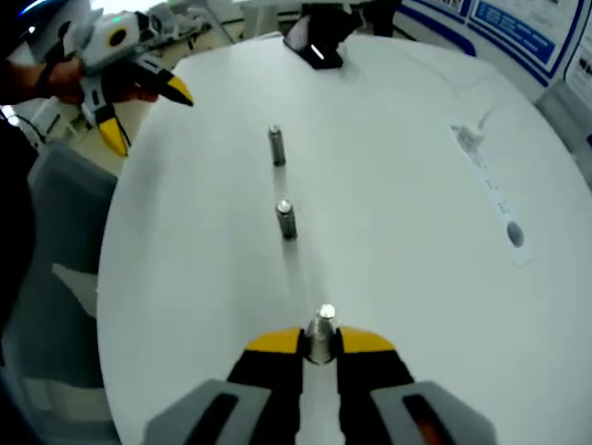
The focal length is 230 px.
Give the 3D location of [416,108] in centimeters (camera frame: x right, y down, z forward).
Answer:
(21.0, -20.5, 33.7)

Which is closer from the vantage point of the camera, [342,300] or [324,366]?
[324,366]

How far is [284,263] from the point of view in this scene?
0.230m

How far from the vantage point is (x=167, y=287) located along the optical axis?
0.732 feet

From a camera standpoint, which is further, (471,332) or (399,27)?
(399,27)

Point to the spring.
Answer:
(318, 332)

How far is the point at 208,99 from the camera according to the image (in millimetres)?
376

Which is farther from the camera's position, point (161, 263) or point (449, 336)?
point (161, 263)

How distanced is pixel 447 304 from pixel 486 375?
11.2 centimetres

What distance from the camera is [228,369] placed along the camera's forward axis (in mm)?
184

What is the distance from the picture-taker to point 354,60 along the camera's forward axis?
42.9cm

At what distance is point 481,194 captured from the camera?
0.251 meters

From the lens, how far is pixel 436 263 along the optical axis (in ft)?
0.710

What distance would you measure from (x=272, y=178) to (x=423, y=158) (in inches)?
8.31

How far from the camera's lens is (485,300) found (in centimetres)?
18.9

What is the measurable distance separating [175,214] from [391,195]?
0.873 feet

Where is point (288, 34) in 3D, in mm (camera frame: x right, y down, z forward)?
(-37, -499, 470)

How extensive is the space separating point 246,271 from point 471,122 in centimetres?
47.1
